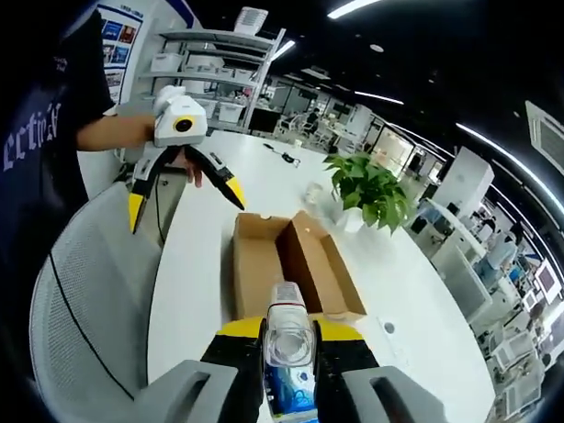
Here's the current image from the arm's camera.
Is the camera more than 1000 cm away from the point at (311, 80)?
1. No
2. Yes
1

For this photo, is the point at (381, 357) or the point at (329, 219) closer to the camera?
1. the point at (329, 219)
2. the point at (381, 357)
2

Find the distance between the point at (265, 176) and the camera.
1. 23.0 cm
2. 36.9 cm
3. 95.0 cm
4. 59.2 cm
3

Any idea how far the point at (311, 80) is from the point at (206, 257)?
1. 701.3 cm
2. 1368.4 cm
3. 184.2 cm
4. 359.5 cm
1

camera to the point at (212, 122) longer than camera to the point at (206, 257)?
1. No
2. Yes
2

